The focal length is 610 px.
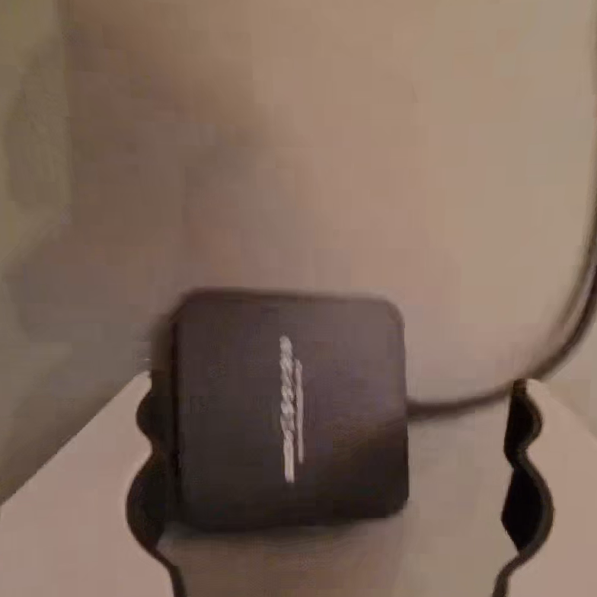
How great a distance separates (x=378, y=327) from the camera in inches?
6.48

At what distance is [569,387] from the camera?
7.44 inches

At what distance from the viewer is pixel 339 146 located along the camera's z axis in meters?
0.19

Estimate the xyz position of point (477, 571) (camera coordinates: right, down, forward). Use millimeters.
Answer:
(54, 82, 167)

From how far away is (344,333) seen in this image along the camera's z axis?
161 millimetres

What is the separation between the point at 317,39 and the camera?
199 mm

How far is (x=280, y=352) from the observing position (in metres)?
0.16

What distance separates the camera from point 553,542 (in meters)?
0.08

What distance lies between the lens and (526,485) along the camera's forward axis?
0.09m

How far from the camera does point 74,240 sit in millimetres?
168
